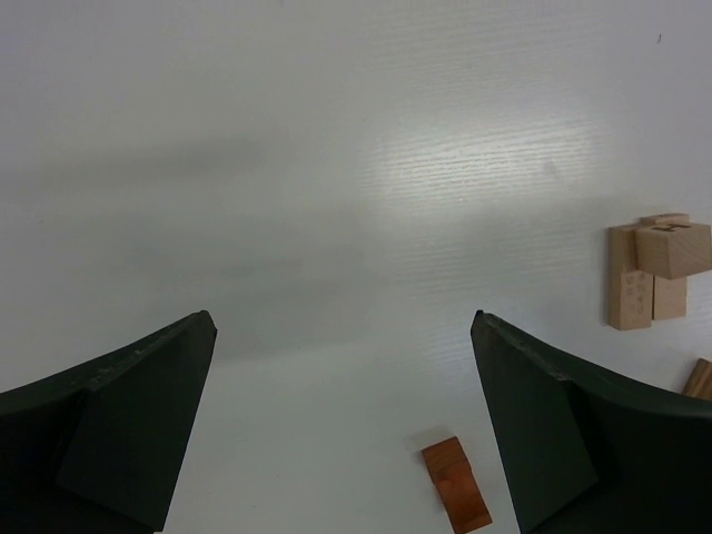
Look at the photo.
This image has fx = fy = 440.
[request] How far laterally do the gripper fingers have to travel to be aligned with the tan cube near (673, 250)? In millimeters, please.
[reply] 205 mm to the right, roughly.
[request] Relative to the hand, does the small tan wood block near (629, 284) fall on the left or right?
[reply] Right, I think.
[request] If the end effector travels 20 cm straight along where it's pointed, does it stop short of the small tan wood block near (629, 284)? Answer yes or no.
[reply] no
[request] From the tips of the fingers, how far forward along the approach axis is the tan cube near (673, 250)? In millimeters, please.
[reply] 99 mm in the pointing direction.
